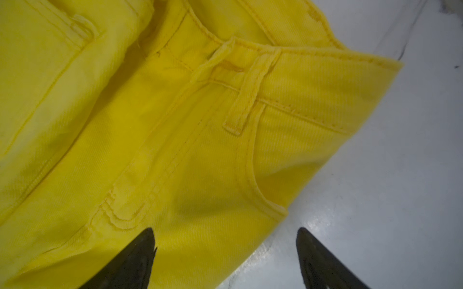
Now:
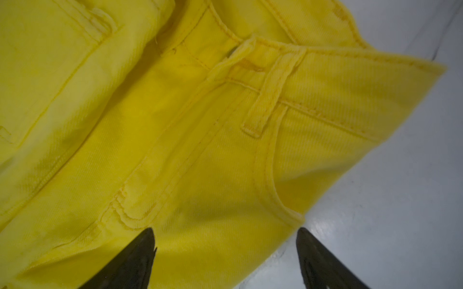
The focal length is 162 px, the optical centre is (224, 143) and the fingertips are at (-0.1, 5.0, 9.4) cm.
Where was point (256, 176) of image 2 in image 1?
[238, 171]
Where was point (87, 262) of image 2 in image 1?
[78, 265]
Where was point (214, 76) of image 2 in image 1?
[197, 78]
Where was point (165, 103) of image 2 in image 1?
[152, 105]
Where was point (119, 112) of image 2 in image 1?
[106, 115]
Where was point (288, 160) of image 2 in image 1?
[267, 156]
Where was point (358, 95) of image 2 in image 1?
[327, 91]
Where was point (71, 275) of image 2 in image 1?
[62, 280]
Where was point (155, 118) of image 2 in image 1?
[142, 120]
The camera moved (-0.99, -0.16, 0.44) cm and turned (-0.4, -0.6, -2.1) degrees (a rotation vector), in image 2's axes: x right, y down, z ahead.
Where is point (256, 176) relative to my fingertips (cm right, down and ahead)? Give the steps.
In image 1: (238, 171)
Lens distortion: small
Corrected for the turn = (238, 171) rotated by (0.4, 0.6, 2.1) degrees = (239, 170)
Parallax in x = 239 - 256 = -17 px
Pixels from centre = 239 - 224 = 15 px
Depth = (focal length * move right - pixels from centre * move ahead) / parallax = (162 * (-0.99) - 15 * 0.44) / (-17) = (-160.38 - 6.6) / (-17) = -166.98 / (-17) = 9.8 cm
Right of the camera ~ 2.0 cm
Down from the camera ~ 1.8 cm
From the fingertips = (right, down, depth) - fingertips = (2.0, 1.8, 9.8) - (-0.1, 5.0, 9.4) = (2.1, -3.2, 0.4) cm
Would closing now pinch that exact spot? no
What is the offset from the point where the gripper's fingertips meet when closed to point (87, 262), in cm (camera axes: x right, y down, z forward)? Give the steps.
In image 1: (78, 265)
Lens distortion: small
Corrected for the turn = (78, 265) rotated by (0.4, 0.6, 2.1) degrees = (78, 257)
Parallax in x = 78 - 87 = -9 px, too small to triangulate
Depth ~ 13.0 cm
Right of the camera ~ -11.0 cm
Down from the camera ~ 9.0 cm
From the fingertips = (right, down, depth) - fingertips = (-11.0, 9.0, 13.0) - (-0.1, 5.0, 9.4) = (-10.9, 4.0, 3.6) cm
Would closing now pinch that exact spot? no
